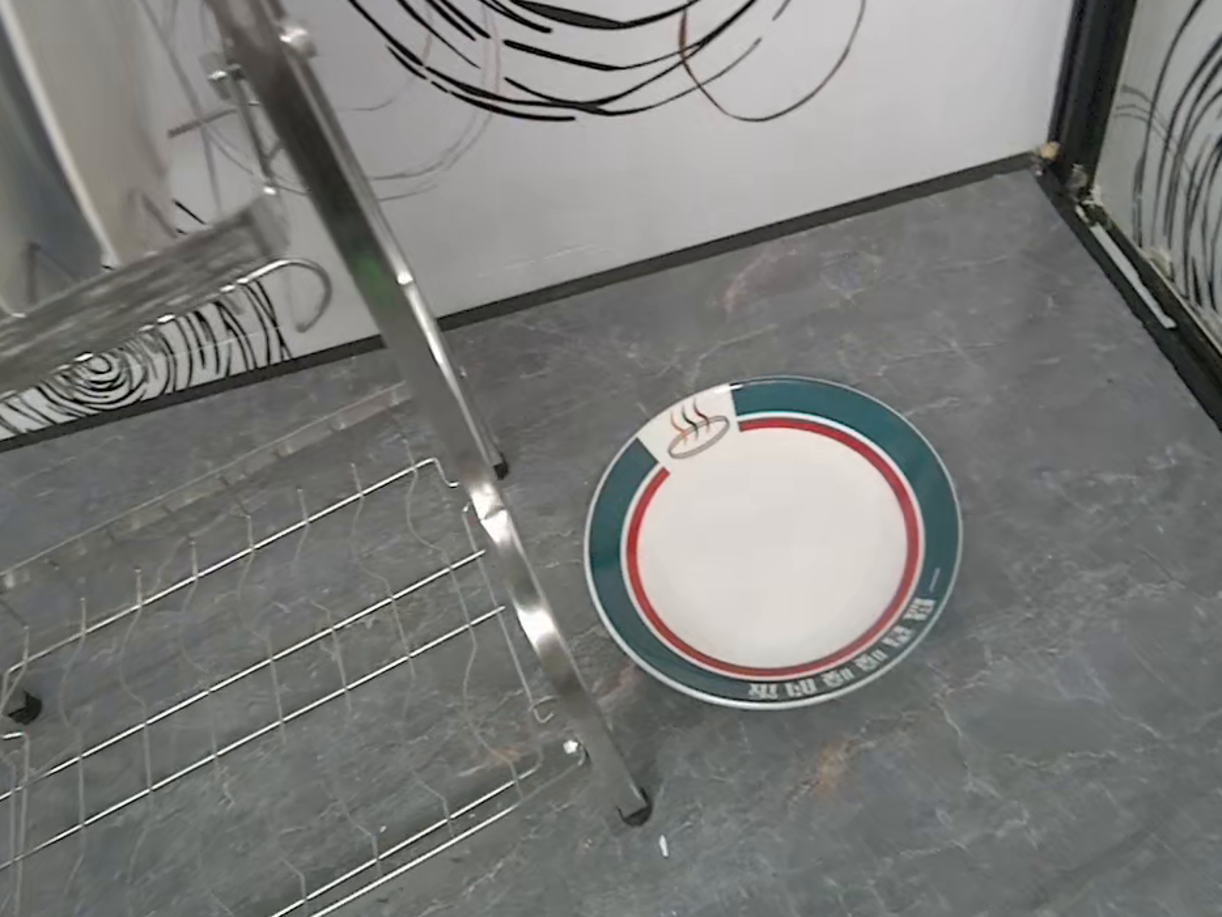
Given that the teal-rimmed plate at (776, 523) won't move, must the dish rack at (262, 693) go left or right to reach it?
Answer: right
In screen terms, is the dish rack at (262, 693) up or down from the teal-rimmed plate at (776, 523)?
Answer: down
Can you tell me if the teal-rimmed plate at (776, 523) is too wide for a gripper that opens to 30 cm?
Answer: no
